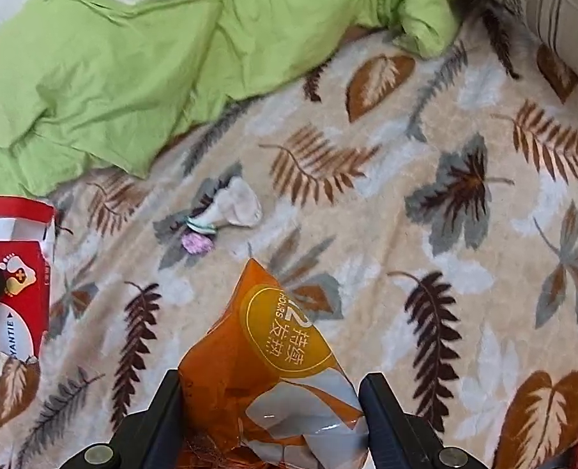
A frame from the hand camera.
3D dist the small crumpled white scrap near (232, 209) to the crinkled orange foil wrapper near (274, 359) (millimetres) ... 402
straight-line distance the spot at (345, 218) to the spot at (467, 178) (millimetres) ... 168
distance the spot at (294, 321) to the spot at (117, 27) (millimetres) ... 651
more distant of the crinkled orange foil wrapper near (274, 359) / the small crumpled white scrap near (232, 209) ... small crumpled white scrap
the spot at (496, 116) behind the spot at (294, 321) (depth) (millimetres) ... 369
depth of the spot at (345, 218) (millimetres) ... 485
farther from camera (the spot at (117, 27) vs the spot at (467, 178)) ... spot at (117, 27)
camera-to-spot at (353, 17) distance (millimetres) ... 620
